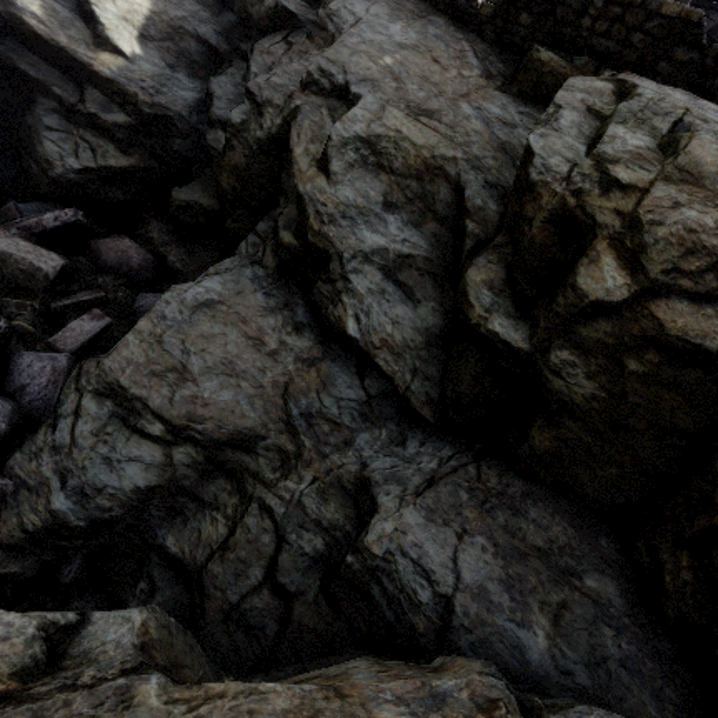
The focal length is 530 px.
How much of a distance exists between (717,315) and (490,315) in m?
1.68

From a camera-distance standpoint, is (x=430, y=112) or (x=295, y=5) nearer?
(x=430, y=112)

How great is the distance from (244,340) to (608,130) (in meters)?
4.13

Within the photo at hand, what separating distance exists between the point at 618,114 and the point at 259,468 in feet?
15.1

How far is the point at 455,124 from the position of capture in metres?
6.38

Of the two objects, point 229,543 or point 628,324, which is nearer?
point 628,324

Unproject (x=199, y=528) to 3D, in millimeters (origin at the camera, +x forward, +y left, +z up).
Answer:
(5418, 1536, -1681)

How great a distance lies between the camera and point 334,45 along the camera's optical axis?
7495 mm

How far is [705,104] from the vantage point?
455 centimetres

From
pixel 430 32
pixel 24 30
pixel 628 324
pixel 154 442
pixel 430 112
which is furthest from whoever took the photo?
pixel 24 30

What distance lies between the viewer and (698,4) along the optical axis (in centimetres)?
1401

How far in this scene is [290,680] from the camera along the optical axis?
3.26 meters

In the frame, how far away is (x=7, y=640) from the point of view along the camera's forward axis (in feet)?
9.25

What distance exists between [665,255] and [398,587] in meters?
3.27

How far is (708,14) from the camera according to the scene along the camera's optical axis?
44.6 ft

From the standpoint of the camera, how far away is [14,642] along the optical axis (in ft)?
9.28

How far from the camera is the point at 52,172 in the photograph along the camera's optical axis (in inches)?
335

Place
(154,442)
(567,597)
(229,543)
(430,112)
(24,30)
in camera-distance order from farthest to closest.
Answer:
(24,30) > (430,112) > (154,442) > (229,543) > (567,597)

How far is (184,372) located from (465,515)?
330cm

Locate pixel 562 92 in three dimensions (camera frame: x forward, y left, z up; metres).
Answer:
(5.12, -2.02, 2.62)

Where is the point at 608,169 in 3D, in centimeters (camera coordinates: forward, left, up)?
(376, -184, 139)

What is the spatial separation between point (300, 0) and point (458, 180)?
5174mm
